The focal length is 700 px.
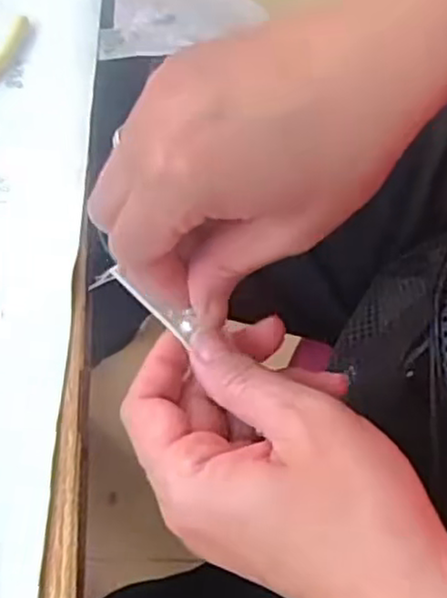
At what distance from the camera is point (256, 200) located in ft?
0.698

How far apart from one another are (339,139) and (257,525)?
4.66 inches

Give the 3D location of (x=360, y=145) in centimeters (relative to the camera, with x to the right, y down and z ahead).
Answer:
(4.3, -4.8, 21.5)

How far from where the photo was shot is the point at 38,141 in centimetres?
34.9

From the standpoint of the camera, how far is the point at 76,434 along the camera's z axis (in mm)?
300

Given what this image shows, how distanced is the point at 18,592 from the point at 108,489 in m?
0.514

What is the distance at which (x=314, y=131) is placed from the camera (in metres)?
0.210

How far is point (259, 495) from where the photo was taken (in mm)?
210

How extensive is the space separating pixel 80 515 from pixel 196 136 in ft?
0.559

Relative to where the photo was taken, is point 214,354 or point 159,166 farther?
point 214,354

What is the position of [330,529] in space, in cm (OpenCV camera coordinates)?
(3.0, 6.5, 20.0)

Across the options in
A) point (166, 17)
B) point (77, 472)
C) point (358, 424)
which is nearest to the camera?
point (358, 424)

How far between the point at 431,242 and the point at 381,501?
20.7 centimetres

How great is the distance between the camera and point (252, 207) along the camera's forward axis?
214mm

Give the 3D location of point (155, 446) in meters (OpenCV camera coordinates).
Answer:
(-0.023, 0.049, 0.233)

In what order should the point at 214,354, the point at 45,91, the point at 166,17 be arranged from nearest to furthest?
the point at 214,354 < the point at 45,91 < the point at 166,17

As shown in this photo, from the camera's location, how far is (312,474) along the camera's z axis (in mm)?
208

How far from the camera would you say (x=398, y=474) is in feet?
0.709

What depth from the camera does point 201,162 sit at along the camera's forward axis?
20.6cm

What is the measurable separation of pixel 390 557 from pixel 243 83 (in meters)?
0.141

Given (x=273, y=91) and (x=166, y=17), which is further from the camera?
(x=166, y=17)

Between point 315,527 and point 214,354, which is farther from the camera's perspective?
point 214,354

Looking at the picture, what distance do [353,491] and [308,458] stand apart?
0.052 feet
